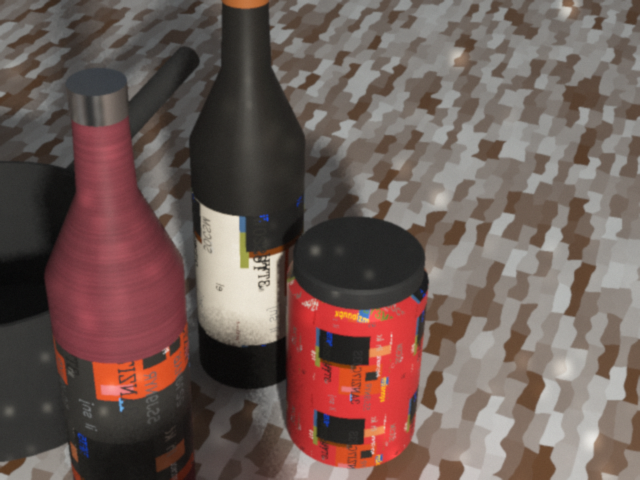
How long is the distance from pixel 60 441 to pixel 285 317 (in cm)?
17.4

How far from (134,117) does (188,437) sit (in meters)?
0.30

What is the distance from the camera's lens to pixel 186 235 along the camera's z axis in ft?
3.24

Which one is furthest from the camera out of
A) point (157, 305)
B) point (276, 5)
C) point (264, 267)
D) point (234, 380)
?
point (276, 5)

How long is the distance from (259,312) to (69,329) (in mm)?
195

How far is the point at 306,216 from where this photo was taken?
101.6 centimetres

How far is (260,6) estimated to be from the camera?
2.269 feet

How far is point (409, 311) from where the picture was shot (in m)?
0.70

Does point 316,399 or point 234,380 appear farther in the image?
point 234,380

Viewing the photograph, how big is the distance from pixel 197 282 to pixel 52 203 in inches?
5.76

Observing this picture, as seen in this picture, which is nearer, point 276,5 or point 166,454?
point 166,454

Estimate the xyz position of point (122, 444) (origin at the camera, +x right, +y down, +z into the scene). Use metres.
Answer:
(-0.113, 0.117, 0.663)

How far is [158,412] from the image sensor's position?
2.161ft

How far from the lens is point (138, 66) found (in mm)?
1243

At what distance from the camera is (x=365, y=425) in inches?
29.21

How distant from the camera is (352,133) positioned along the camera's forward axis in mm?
1136

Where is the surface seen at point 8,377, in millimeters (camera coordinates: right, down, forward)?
(-196, 87, 728)
